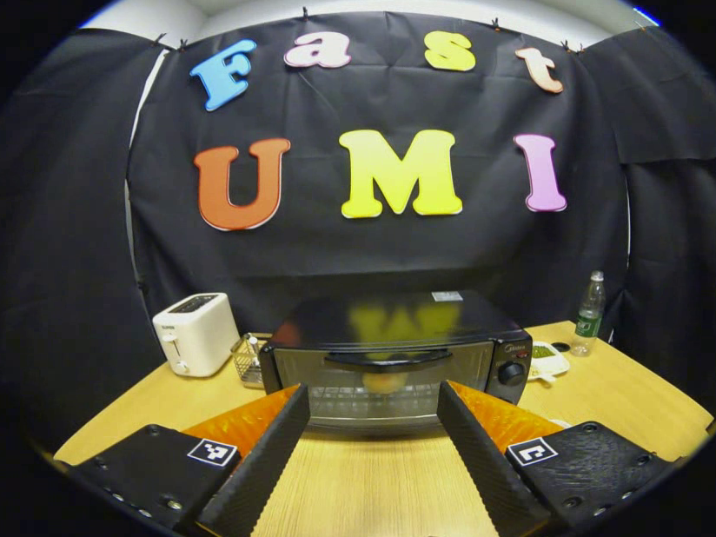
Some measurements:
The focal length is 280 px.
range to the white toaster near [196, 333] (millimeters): 483
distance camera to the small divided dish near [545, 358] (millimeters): 445
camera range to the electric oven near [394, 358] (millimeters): 269
